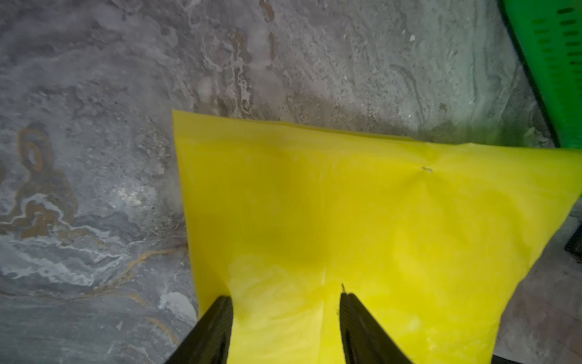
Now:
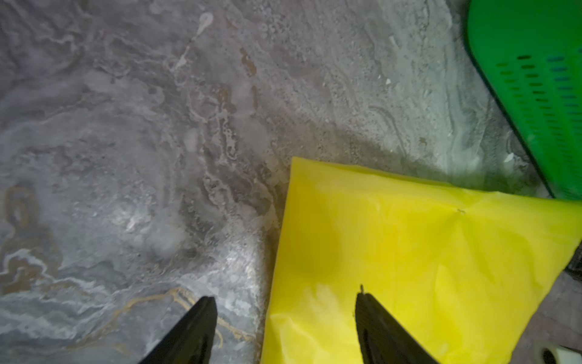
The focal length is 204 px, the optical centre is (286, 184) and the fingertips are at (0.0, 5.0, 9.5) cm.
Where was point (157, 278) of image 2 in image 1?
[170, 232]
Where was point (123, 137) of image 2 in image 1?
[135, 81]
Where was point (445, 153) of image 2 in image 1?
[464, 123]
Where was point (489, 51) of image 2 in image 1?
[525, 5]
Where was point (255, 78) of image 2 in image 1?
[272, 24]
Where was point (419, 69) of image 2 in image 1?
[447, 26]
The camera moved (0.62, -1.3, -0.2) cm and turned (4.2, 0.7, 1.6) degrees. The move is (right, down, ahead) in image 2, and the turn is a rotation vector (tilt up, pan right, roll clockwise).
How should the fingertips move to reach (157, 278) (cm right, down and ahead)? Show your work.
Match in image 1: (170, 232)
Lens distortion: small, but non-square pixels can throw off triangulation
Estimated depth ≈ 10.7 cm
Right of the camera ≈ -6.8 cm
Down from the camera ≈ 4.6 cm
From the fingertips = (right, down, depth) - fingertips = (-6.8, 4.6, 10.7) - (0.0, 5.0, 9.5) = (-6.8, -0.4, 1.2) cm
Between the fingers? no
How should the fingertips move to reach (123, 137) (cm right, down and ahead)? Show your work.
Match in image 1: (135, 81)
Lens distortion: small, but non-square pixels can throw off triangulation
Estimated depth ≈ 9.0 cm
Right of the camera = (x - centre x) * depth / focal length = (123 - 286) * 9.0 / 204 = -7.2 cm
Down from the camera = (y - centre y) * depth / focal length = (137 - 184) * 9.0 / 204 = -2.1 cm
From the fingertips = (right, down, depth) - fingertips = (-7.2, -2.1, 9.0) - (0.0, 5.0, 9.5) = (-7.2, -7.1, -0.5) cm
Between the fingers? no
